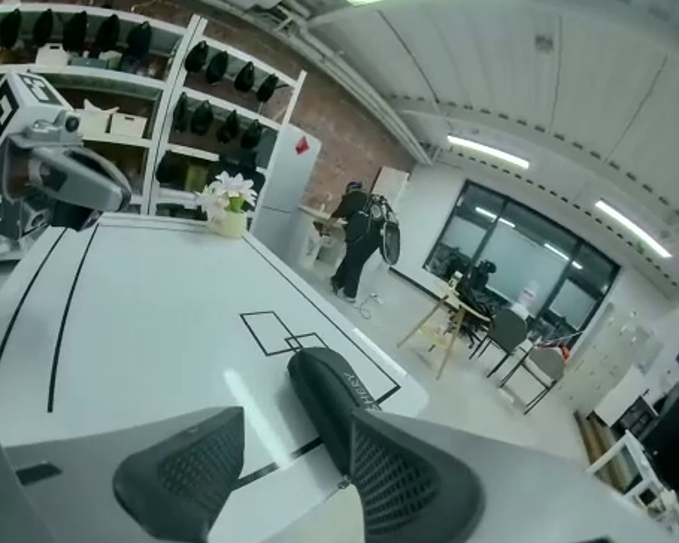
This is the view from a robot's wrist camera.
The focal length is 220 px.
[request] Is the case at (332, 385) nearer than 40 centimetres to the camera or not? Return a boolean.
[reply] True
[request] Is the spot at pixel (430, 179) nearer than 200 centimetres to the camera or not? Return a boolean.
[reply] False
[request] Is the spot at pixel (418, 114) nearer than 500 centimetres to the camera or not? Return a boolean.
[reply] True
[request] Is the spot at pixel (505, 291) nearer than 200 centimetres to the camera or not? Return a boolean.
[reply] False
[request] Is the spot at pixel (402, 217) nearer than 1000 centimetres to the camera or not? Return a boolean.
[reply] True
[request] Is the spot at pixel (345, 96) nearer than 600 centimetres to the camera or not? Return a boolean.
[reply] True
